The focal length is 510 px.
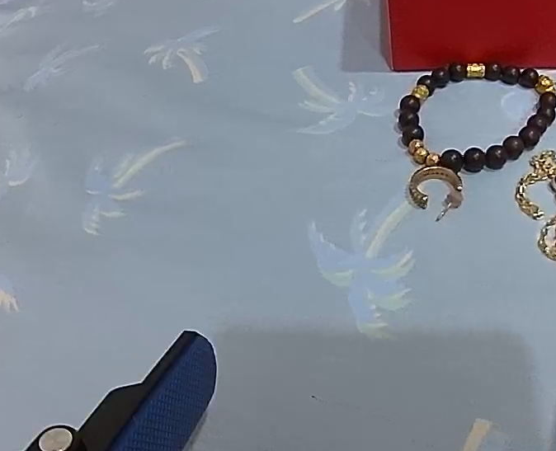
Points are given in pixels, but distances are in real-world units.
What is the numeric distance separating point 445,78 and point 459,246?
0.269 feet

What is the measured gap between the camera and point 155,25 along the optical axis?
282mm

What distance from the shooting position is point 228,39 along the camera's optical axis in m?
0.252

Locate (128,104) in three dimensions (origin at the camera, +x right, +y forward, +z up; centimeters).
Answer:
(-7.5, 23.4, 5.6)

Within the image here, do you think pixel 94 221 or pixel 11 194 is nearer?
pixel 94 221

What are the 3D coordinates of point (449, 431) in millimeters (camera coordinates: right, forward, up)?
(41, 117, -54)

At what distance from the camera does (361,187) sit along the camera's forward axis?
0.172 m

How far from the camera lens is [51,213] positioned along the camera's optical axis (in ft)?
0.649

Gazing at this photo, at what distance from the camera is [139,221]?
0.184 meters

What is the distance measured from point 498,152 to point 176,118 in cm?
13.6

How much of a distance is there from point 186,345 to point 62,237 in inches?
4.01

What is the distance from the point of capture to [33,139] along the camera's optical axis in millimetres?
234

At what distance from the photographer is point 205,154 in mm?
199

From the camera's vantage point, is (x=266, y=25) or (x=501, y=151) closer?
(x=501, y=151)

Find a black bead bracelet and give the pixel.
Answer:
(412, 119)

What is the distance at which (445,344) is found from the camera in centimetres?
13.1
